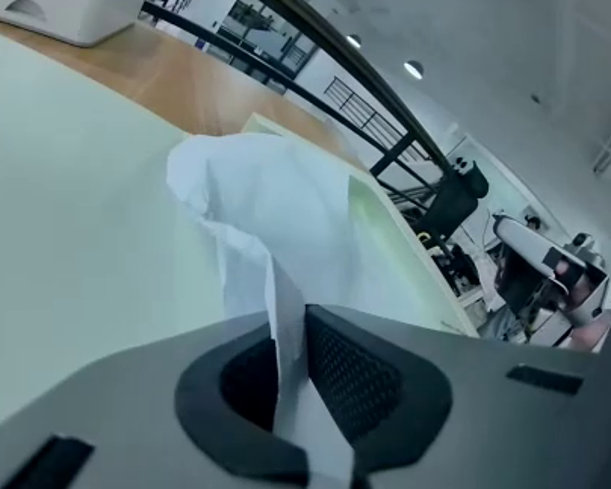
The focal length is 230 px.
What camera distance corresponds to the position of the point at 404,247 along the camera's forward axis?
270 mm

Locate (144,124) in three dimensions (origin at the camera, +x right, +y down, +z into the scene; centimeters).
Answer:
(-14.2, -9.8, 15.4)

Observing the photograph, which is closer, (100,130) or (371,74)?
(100,130)

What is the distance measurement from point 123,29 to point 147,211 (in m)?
0.415

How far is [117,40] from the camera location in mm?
196

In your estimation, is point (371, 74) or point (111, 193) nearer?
point (111, 193)

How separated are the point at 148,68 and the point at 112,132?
193 millimetres

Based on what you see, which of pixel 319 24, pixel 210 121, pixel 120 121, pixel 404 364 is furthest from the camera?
pixel 319 24

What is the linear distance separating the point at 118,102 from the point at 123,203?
0.374 feet

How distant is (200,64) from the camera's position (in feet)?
1.093

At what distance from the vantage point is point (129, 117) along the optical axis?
0.472ft

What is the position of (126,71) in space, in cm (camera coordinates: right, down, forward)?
(-22.3, -20.0, 18.2)

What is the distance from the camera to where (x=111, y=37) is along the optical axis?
0.189m

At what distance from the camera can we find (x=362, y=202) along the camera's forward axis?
1.042 ft

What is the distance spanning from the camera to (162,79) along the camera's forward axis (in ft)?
0.734

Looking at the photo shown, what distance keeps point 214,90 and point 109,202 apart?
0.305m

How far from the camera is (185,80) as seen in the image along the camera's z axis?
261 millimetres
